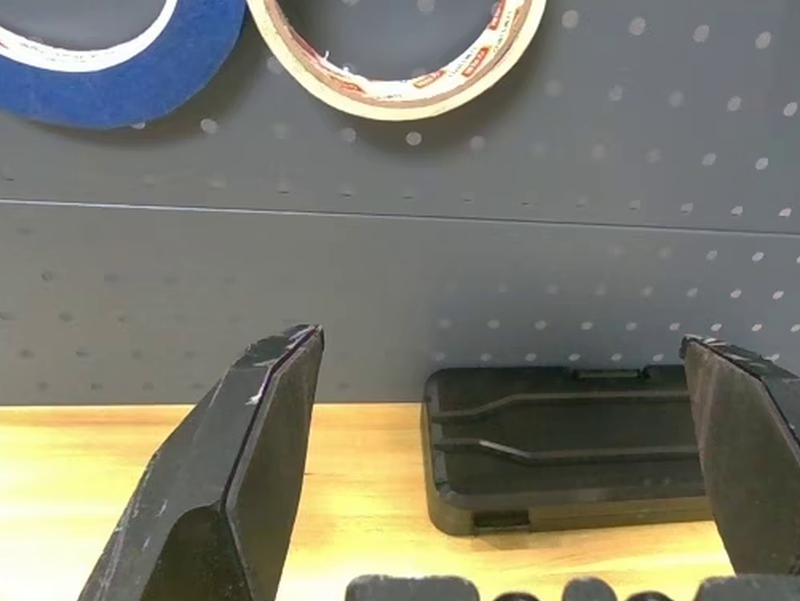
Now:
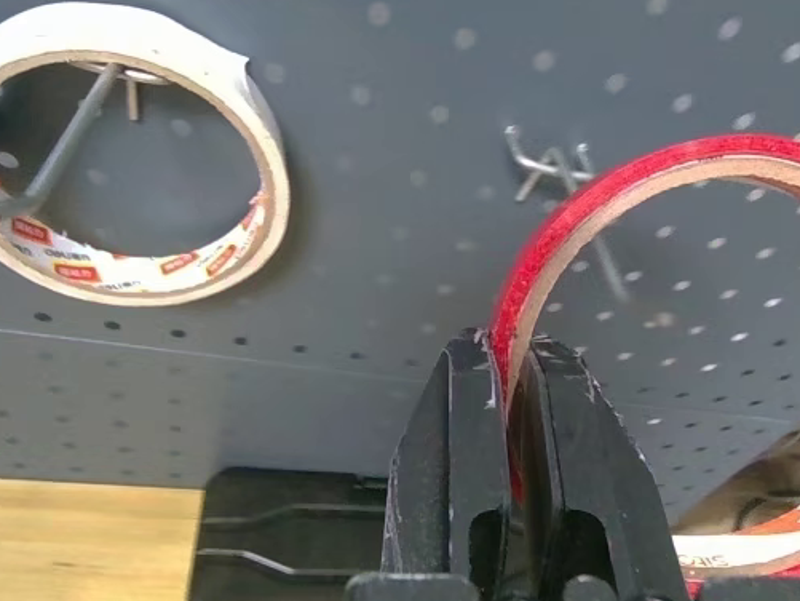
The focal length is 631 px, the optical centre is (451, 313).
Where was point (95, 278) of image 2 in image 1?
[361, 91]
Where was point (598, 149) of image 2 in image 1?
out of view
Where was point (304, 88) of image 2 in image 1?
out of view
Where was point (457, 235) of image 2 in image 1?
[695, 24]
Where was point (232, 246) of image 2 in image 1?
[484, 48]
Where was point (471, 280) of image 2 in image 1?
[705, 84]
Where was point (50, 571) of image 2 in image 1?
hidden
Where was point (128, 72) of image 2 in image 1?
out of view
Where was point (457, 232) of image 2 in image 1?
[696, 20]
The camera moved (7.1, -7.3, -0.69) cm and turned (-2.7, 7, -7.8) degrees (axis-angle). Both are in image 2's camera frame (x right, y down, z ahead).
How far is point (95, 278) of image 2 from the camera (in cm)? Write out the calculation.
In image 1: (361, 91)
Lens distortion: small
Corrected for the turn = (361, 91) rotated by (2.7, -7, 7.8) degrees = (313, 36)
Parallax in y = 36 - 278 = -242 px
Pixels from centre = 36 - 313 = -277 px
Depth = (focal length * move down - pixels from centre * move ahead) / parallax = (631 * (-7.3) - (-277) * (-0.69)) / (-242) = (-4606.3 - 191.13) / (-242) = -4797.43 / (-242) = 19.8 cm
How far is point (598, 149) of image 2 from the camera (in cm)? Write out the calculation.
In image 1: out of view, so can't triangulate
Estimated depth: about 21.2 cm
